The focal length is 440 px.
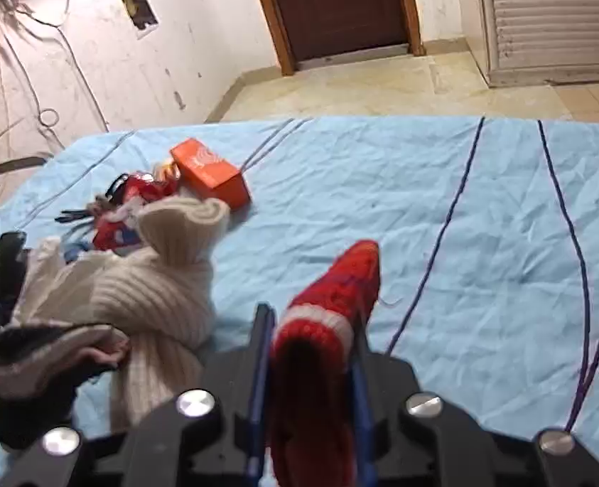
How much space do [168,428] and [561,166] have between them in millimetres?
256

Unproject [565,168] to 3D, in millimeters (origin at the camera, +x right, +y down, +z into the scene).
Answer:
(162, -44, 228)

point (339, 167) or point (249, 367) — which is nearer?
point (249, 367)

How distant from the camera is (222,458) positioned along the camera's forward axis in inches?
2.80

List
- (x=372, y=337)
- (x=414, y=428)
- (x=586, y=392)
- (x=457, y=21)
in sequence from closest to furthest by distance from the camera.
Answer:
(x=414, y=428) → (x=586, y=392) → (x=372, y=337) → (x=457, y=21)

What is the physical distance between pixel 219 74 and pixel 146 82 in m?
0.773

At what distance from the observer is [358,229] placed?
0.242 metres

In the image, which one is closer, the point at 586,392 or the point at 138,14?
the point at 586,392

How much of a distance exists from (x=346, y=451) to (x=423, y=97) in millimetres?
2093

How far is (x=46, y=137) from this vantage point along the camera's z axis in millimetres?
1213

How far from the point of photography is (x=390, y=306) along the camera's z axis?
0.197m

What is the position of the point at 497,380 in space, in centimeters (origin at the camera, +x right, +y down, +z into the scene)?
(7.7, 5.5, 15.4)

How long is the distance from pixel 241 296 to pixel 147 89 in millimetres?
1809

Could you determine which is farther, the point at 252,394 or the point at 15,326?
the point at 15,326

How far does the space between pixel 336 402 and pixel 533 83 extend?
7.190 ft

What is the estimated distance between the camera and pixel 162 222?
0.187 meters

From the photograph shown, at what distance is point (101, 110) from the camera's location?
4.839 ft

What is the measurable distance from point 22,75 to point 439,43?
2.224m

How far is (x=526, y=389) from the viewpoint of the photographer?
0.480ft

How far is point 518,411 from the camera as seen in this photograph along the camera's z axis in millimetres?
141

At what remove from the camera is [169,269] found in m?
0.190

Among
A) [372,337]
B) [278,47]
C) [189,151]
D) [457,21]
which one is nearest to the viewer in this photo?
[372,337]

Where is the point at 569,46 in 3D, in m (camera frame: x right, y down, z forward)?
(1.278, -0.913, 1.628)
